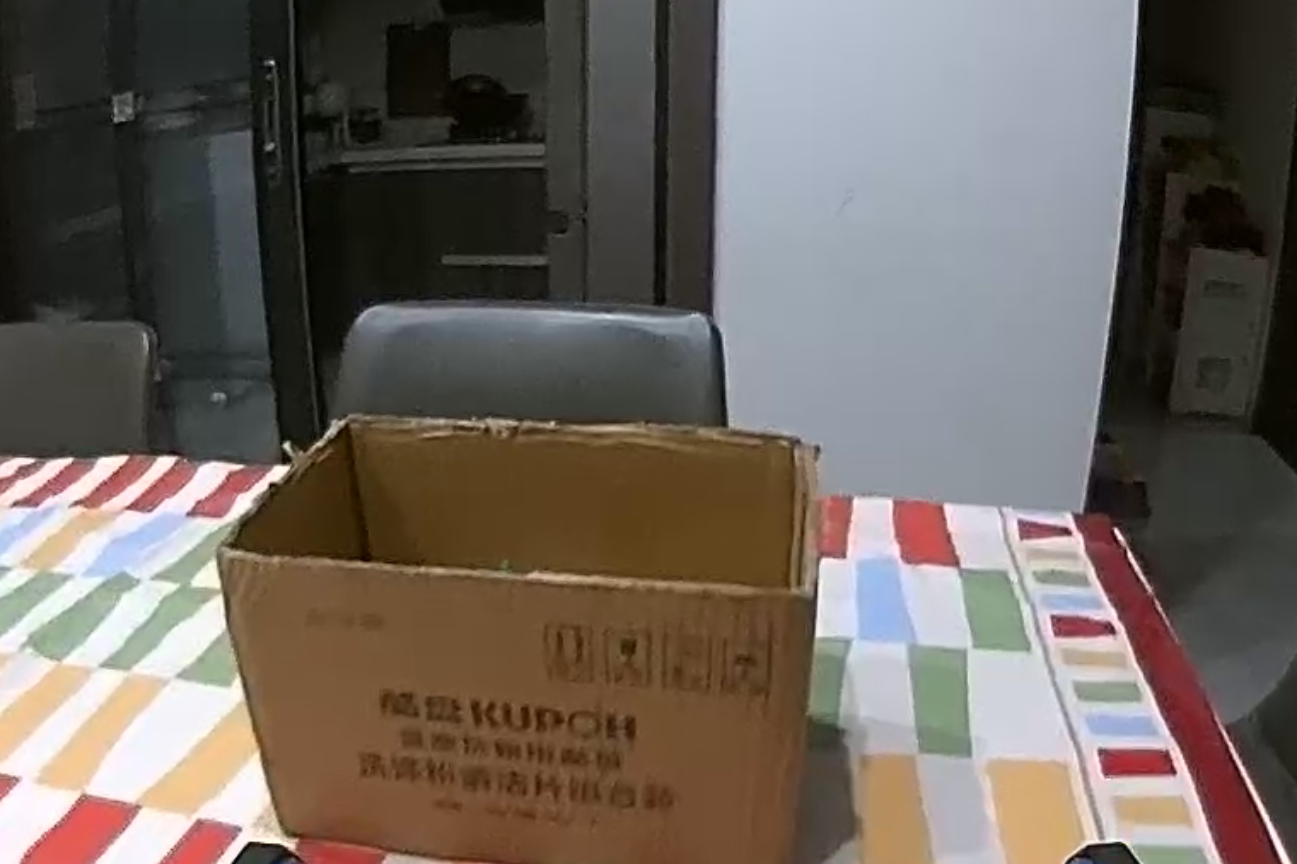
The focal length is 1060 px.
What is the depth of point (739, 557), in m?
0.522
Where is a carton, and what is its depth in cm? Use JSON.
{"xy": [502, 641], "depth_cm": 38.5}
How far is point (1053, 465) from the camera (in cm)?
158.1
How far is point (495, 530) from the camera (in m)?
0.530
